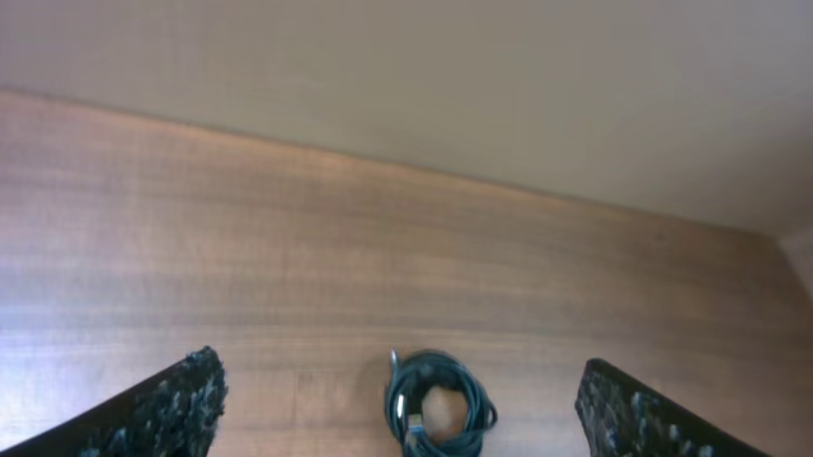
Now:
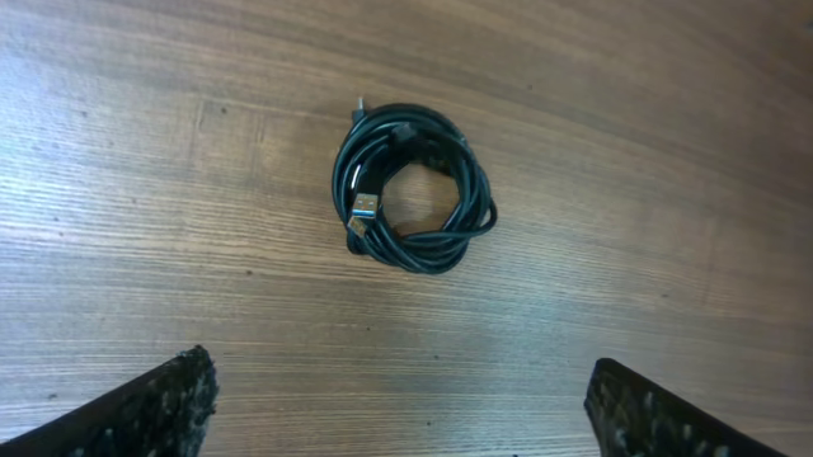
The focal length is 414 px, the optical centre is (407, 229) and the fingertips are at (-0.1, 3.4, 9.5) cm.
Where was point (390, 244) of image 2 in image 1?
[432, 449]
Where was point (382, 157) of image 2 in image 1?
[414, 388]
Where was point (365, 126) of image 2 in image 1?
[402, 370]
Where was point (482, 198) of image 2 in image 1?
[483, 402]
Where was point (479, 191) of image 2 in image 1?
[480, 397]
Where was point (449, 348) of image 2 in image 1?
out of view
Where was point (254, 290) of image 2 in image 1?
out of view
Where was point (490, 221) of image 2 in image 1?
[493, 418]
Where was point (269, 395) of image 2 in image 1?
out of view
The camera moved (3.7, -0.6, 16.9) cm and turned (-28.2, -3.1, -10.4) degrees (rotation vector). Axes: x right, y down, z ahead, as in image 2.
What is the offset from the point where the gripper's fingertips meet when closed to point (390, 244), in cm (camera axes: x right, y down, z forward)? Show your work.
In image 1: (432, 449)
Lens distortion: small
With the camera's turn undone = (432, 449) rotated by (28.2, 3.1, 10.4) degrees = (432, 231)
Disparity in x = 432 - 390 = 42 px
Pixels from centre = 432 - 407 = 25 px
Depth = (focal length × move right - pixels from centre × move ahead) / disparity = (414 × 3.7 - 25 × 16.9) / 42 = (1531.8 - 422.5) / 42 = 1109.3 / 42 = 26.4 cm
Right of the camera = (x - centre x) × depth / focal length = (390 - 407) × 26.4 / 414 = -1.1 cm
Down from the camera = (y - centre y) × depth / focal length = (244 - 229) × 26.4 / 414 = 1.0 cm
From the fingertips = (right, down, depth) - fingertips = (-1.1, 1.0, 26.4) - (-0.1, 3.4, 9.5) = (-1.0, -2.4, 16.9) cm
If I closed now, would that point be between the fingertips? no
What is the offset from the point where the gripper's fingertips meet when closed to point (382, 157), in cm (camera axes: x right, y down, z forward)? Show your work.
In image 1: (414, 388)
Lens distortion: small
With the camera's turn undone = (414, 388) rotated by (28.2, 3.1, 10.4) degrees = (427, 179)
Disparity in x = 427 - 382 = 45 px
Pixels from centre = 427 - 407 = 20 px
Depth = (focal length × move right - pixels from centre × move ahead) / disparity = (414 × 3.7 - 20 × 16.9) / 45 = (1531.8 - 338) / 45 = 1193.8 / 45 = 26.5 cm
Right of the camera = (x - centre x) × depth / focal length = (382 - 407) × 26.5 / 414 = -1.6 cm
Down from the camera = (y - centre y) × depth / focal length = (157 - 229) × 26.5 / 414 = -4.6 cm
From the fingertips = (right, down, depth) - fingertips = (-1.6, -4.6, 26.5) - (-0.1, 3.4, 9.5) = (-1.5, -8.0, 17.0) cm
If I closed now, would that point be between the fingertips? no
